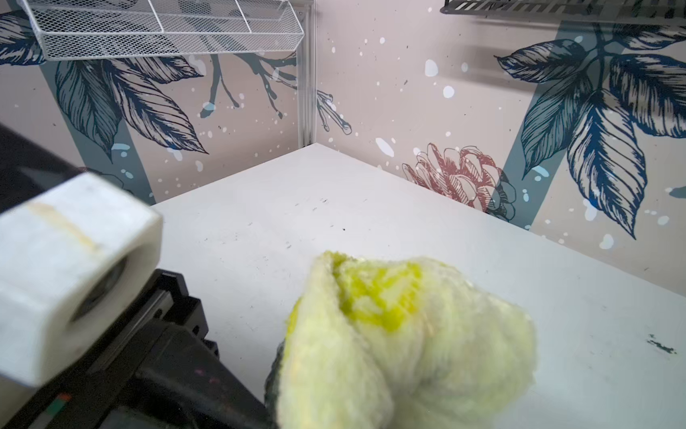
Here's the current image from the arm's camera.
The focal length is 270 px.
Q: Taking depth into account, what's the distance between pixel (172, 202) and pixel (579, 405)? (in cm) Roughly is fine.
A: 69 centimeters
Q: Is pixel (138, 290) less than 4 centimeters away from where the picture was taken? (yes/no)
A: no
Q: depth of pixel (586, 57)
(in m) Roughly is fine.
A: 0.45 meters
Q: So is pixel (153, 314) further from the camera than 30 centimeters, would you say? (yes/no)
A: no
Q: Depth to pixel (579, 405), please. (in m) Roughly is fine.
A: 0.31 meters
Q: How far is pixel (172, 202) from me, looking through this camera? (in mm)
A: 547 millimeters
